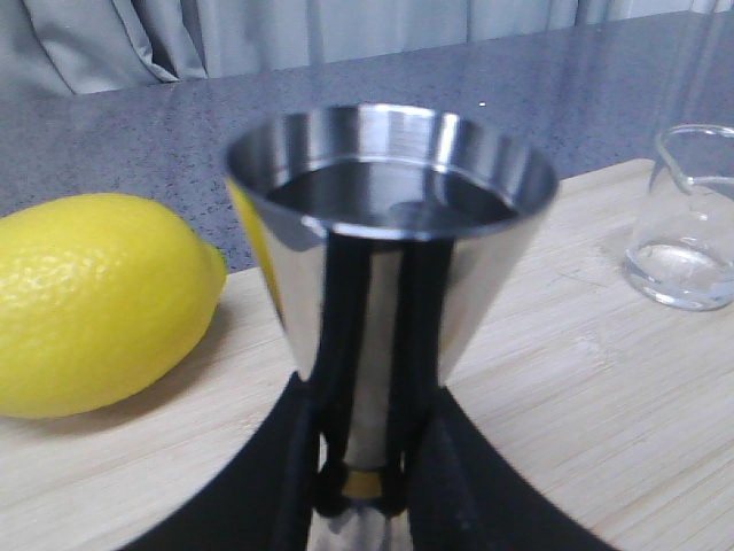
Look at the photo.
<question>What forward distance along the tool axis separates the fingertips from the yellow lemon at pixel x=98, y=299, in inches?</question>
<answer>1.8</answer>
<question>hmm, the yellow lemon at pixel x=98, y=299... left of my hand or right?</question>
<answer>left</answer>
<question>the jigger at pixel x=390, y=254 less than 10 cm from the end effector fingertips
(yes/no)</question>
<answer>yes</answer>
